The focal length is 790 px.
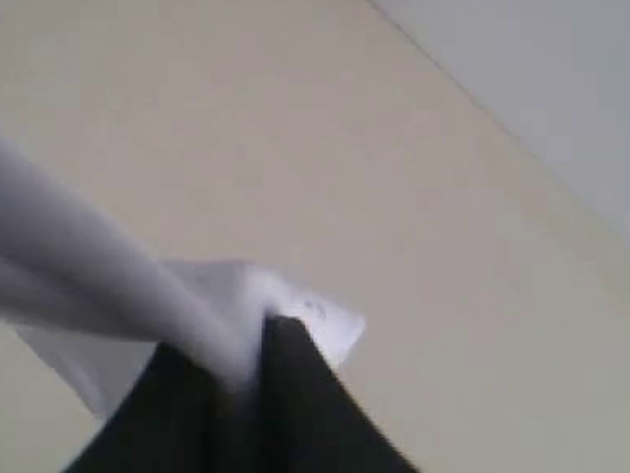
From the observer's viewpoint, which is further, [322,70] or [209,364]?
[322,70]

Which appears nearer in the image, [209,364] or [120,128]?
[209,364]

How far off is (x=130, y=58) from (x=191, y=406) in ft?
1.601

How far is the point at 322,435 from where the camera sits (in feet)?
0.284

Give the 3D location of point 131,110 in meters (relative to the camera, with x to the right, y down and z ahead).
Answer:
(-0.124, -0.085, 0.528)

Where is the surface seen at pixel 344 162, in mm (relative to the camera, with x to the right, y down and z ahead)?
(21, -53, 573)

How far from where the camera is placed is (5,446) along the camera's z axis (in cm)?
42.7

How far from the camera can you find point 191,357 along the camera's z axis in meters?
0.102

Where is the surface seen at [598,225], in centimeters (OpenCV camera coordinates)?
(21.1, -1.0, 62.9)

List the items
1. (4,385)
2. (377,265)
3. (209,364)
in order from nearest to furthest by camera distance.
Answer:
(209,364) < (4,385) < (377,265)

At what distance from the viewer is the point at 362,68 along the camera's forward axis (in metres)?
0.613

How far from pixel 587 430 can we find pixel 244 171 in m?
0.279

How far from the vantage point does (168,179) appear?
519mm

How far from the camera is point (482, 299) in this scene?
0.569 meters

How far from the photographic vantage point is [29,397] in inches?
17.30

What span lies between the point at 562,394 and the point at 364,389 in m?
0.141

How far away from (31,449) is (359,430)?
38.8cm

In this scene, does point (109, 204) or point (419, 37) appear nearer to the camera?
point (109, 204)

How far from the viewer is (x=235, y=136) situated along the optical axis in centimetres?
55.0

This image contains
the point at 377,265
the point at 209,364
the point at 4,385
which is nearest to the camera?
the point at 209,364

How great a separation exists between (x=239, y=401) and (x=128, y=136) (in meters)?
0.438

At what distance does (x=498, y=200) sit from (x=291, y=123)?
16.5 cm

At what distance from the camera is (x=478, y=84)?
24.03 inches
